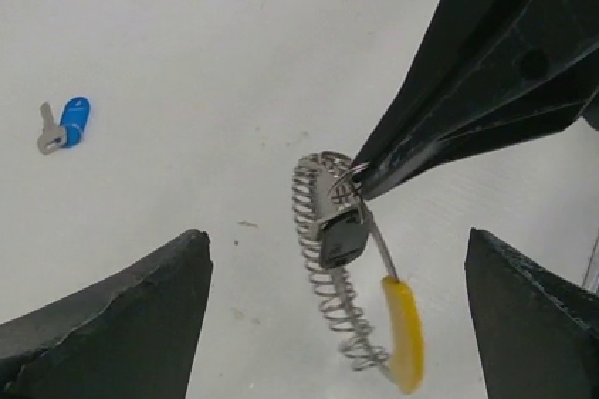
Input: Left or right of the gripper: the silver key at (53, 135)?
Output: For alignment with the silver key at (53, 135), the direction of travel is left.
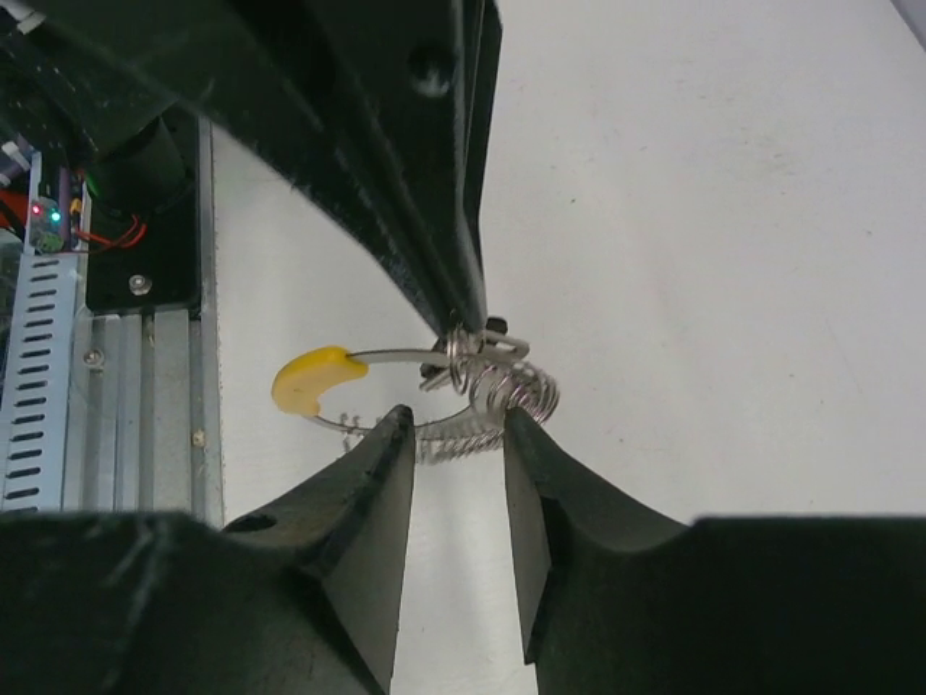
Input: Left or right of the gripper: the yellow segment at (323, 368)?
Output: For alignment with the yellow segment at (323, 368), the direction of travel is left.
